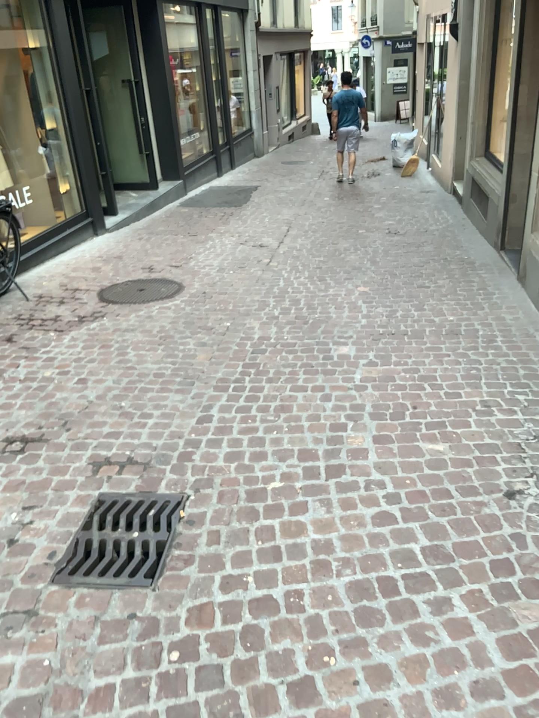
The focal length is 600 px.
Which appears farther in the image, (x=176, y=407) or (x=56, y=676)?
(x=176, y=407)

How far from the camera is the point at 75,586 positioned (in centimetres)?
211

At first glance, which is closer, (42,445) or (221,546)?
(221,546)

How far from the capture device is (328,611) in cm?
190

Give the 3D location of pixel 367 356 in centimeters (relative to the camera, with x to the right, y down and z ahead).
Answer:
(61, 3, 371)

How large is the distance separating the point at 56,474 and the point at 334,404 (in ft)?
4.63

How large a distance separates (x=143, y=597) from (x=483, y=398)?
1.94 metres

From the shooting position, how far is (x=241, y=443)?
289 centimetres

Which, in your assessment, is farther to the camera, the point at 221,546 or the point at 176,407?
the point at 176,407

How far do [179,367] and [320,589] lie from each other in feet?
6.58

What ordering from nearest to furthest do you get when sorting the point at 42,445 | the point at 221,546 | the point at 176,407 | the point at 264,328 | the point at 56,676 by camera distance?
the point at 56,676 < the point at 221,546 < the point at 42,445 < the point at 176,407 < the point at 264,328

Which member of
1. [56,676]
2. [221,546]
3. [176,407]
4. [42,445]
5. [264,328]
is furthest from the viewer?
[264,328]

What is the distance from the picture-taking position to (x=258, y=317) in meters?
4.51

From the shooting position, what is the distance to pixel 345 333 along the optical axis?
13.4 feet

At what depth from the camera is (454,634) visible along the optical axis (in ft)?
5.85

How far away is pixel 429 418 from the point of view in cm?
295

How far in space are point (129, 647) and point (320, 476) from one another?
1053 mm

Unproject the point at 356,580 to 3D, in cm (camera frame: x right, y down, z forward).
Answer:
(30, 77, 202)

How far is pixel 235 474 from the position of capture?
2666 millimetres

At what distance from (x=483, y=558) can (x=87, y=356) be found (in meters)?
2.79

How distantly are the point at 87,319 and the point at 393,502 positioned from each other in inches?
119

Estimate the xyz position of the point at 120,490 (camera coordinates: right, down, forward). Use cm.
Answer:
(-64, 61, 261)

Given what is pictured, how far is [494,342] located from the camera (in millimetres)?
3783
